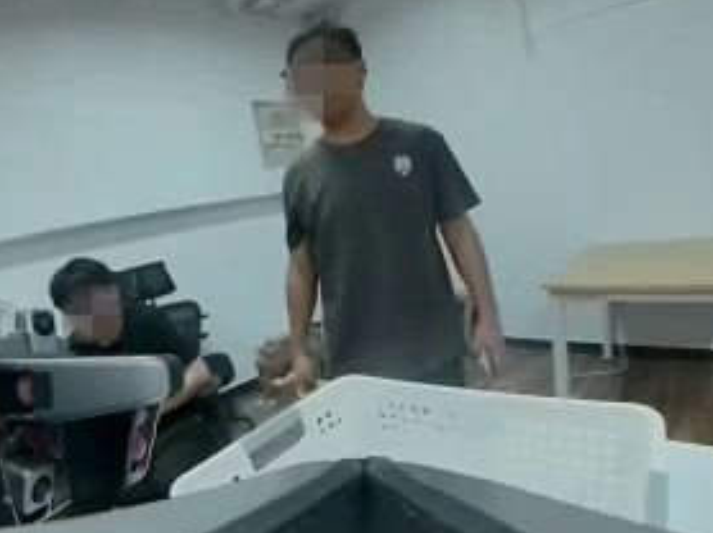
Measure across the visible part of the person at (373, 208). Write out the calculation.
Real span ~ 52.3 cm
Edges: (285, 208), (475, 208)
Span in pixels = 475 - 285 = 190 px
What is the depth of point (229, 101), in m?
2.80
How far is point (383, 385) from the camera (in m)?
0.46
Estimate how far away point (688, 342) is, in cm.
193.2
